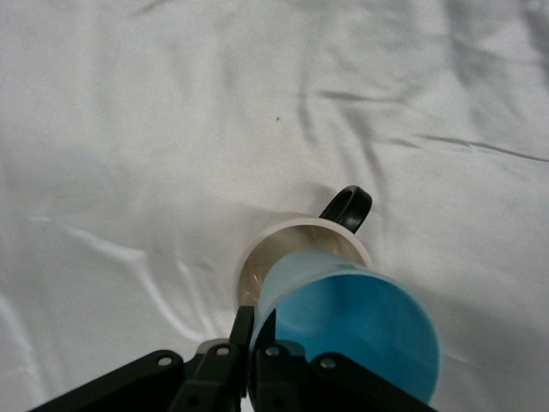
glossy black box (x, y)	Not in this picture
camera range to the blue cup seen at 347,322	21 centimetres
